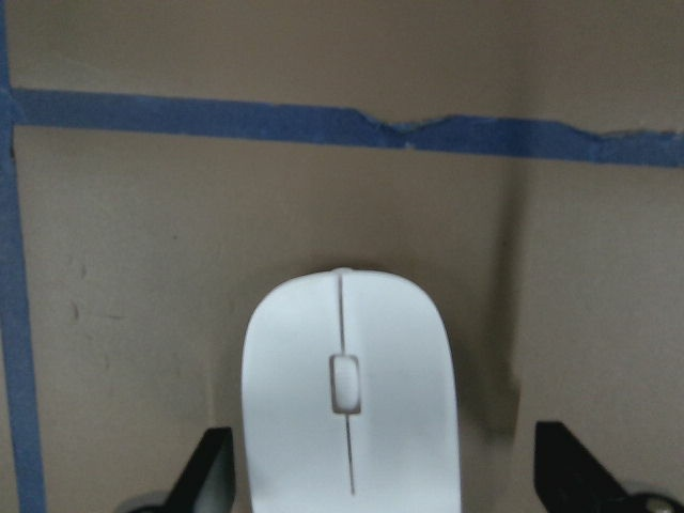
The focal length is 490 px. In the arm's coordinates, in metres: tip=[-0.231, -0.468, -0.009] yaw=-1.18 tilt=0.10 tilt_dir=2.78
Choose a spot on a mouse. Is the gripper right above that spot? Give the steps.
Mouse: pixel (350, 421)
Going straight down, the gripper lands at: (381, 438)
Error right in the picture ≈ -0.008 m
Error up in the picture ≈ 0.020 m
Picture right, in the arm's axes = (cos(yaw), sin(yaw)) = (cos(-1.18), sin(-1.18)) = (0.381, -0.925)
Picture up, in the arm's axes = (-sin(yaw), cos(yaw)) = (0.925, 0.381)
Move = error right · picture right + error up · picture up = -0.008 · (0.381, -0.925) + 0.020 · (0.925, 0.381) = (0.015, 0.015) m
New position = tip + move = (-0.231, -0.468) + (0.015, 0.015) = (-0.216, -0.453) m
Length of the move = √(0.015² + 0.015²) = 0.021 m
Lined up (within 0.02 m)? 0.021 ≥ 0.02, so no
